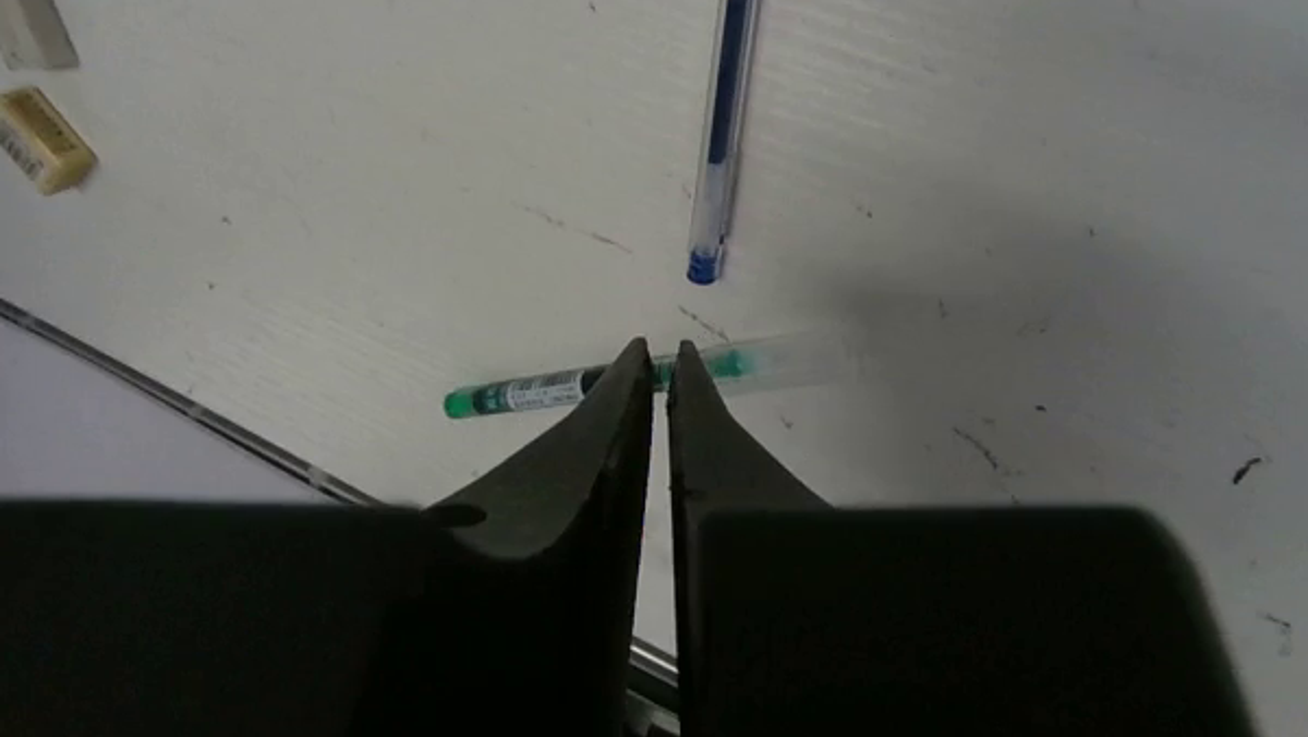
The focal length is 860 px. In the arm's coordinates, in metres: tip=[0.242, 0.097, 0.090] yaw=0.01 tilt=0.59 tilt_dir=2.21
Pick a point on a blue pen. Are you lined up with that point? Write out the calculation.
Blue pen: at (737, 1)
Going straight down, the gripper lands at: (786, 214)
Gap right in the image: about -0.011 m
Gap up in the image: about 0.051 m
Image right, in the arm's axes = (cos(yaw), sin(yaw)) = (cos(0.01), sin(0.01)) = (1.000, 0.010)
Image up, in the arm's axes = (-sin(yaw), cos(yaw)) = (-0.010, 1.000)
Move = gap right * image right + gap up * image up = -0.011 * (1.000, 0.010) + 0.051 * (-0.010, 1.000) = (-0.012, 0.051) m
Goal = tip + move = (0.242, 0.097) + (-0.012, 0.051) = (0.230, 0.148) m
Length of the move = sqrt((-0.012)^2 + 0.051^2) = 0.052 m
Lined up (within 0.02 m)? 0.052 >= 0.02, so no
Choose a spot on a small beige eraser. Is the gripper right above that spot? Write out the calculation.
Small beige eraser: at (40, 140)
Going straight down, the gripper lands at: (786, 214)
Gap right in the image: about -0.267 m
Gap up in the image: about -0.007 m (measured in the arm's xy plane; from this camera angle, the point appears above the landing spot)
Image right, in the arm's axes = (cos(yaw), sin(yaw)) = (cos(0.01), sin(0.01)) = (1.000, 0.010)
Image up, in the arm's axes = (-sin(yaw), cos(yaw)) = (-0.010, 1.000)
Move = gap right * image right + gap up * image up = -0.267 * (1.000, 0.010) + (-0.007) * (-0.010, 1.000) = (-0.267, -0.010) m
Goal = tip + move = (0.242, 0.097) + (-0.267, -0.010) = (-0.025, 0.087) m
Length of the move = sqrt((-0.267)^2 + (-0.010)^2) = 0.267 m
Lined up (within 0.02 m)? 0.267 >= 0.02, so no
